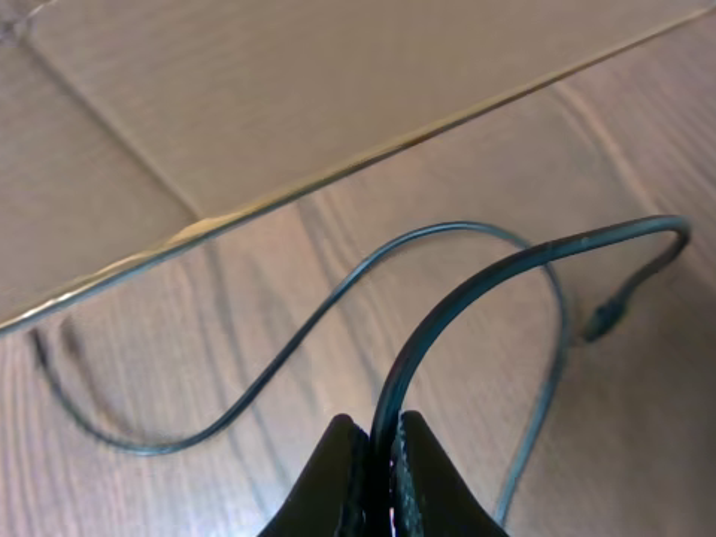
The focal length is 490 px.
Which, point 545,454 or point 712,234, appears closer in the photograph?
point 545,454

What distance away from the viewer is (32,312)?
1.119 feet

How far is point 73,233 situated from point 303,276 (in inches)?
5.79

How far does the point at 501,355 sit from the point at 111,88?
0.806ft

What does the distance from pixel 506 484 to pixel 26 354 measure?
0.31 meters

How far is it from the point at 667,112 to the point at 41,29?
364mm

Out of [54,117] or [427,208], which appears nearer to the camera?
[54,117]

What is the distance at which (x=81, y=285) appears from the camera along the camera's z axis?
0.34m

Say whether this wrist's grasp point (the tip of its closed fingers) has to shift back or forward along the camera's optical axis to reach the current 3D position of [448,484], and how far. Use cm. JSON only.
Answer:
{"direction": "back", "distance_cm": 2.8}

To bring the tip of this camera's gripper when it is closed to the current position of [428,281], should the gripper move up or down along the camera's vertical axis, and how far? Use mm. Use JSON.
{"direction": "up", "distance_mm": 26}

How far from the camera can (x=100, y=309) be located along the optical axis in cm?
33.2

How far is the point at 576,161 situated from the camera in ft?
1.04

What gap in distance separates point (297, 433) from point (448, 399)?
3.40 inches

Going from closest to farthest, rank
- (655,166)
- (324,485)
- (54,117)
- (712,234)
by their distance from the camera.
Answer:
(324,485) < (54,117) < (712,234) < (655,166)

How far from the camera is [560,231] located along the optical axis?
0.977 ft

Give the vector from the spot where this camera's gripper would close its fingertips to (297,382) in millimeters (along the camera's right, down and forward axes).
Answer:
(-38, 33, 191)

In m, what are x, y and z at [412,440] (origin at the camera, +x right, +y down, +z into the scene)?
(0.009, 0.028, 0.080)

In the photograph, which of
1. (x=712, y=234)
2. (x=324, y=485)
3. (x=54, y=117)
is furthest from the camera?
(x=712, y=234)

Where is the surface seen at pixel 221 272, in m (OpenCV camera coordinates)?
(-0.091, 0.003, 0.327)

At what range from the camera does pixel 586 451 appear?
243mm

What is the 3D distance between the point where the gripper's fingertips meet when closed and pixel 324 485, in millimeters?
30

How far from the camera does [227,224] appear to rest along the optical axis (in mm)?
344

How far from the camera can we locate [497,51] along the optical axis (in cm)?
30.1

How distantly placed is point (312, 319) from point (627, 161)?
229mm

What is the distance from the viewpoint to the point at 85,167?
0.27 metres

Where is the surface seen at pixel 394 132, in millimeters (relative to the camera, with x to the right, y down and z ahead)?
(25, -94, 332)

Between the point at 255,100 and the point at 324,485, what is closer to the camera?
the point at 324,485
